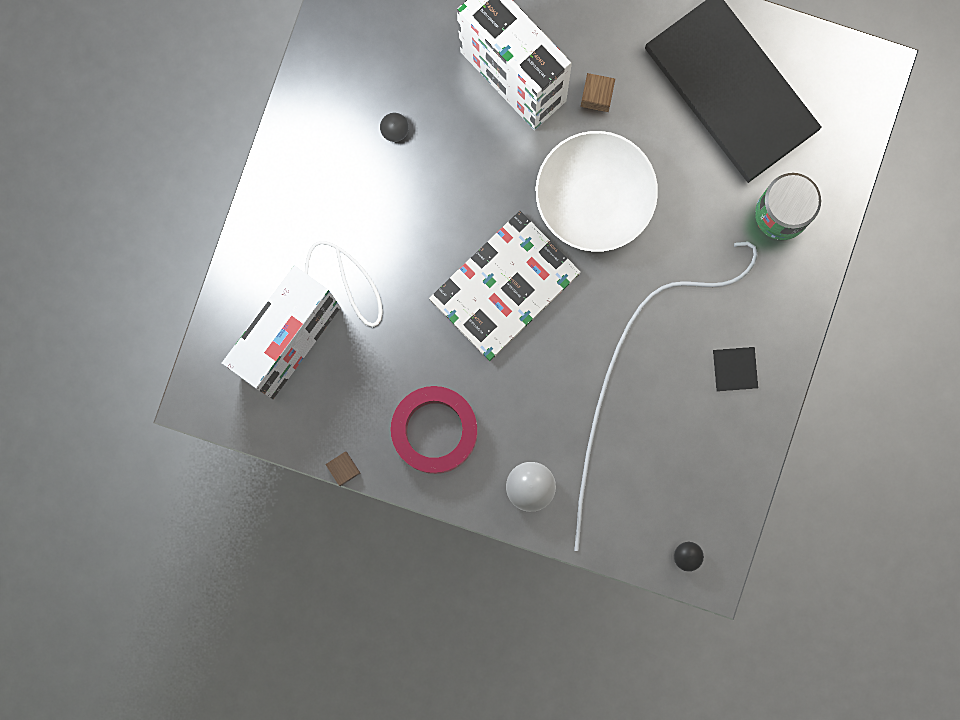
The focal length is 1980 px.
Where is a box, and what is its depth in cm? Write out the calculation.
Position in the image: (732, 87)
Opposite edges: (681, 19), (785, 155)
Size in the image = sqrt((785 - 681)^2 + (155 - 19)^2) = 171 px
Physical size ≈ 23.4 cm
Depth = focal length * physical size / size in the image = 1980 * 23.4 / 171 = 270.9 cm
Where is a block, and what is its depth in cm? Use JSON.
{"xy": [343, 468], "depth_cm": 265.9}
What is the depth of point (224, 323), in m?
2.706
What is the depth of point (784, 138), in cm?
269.4
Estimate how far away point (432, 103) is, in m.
2.730
